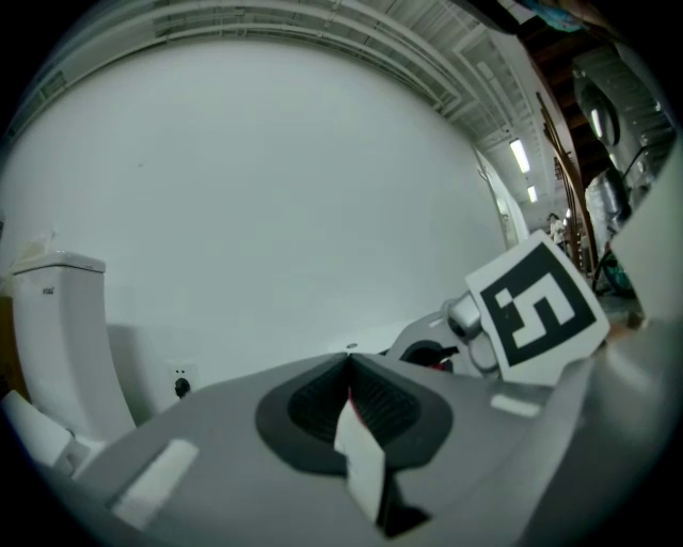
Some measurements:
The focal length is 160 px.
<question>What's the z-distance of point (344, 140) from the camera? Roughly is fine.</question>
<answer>Around 546 millimetres</answer>
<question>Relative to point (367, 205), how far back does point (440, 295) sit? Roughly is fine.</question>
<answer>Around 117 millimetres</answer>
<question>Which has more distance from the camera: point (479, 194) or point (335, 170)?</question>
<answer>Point (479, 194)</answer>
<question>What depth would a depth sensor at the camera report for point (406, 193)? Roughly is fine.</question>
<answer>Around 646 millimetres</answer>
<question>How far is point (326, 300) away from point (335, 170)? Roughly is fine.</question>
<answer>Around 442 millimetres</answer>
